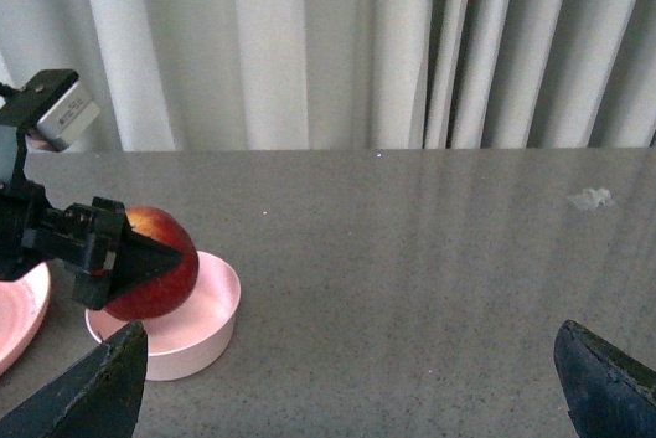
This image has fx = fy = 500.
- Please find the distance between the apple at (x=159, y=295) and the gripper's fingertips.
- ~28.6cm.
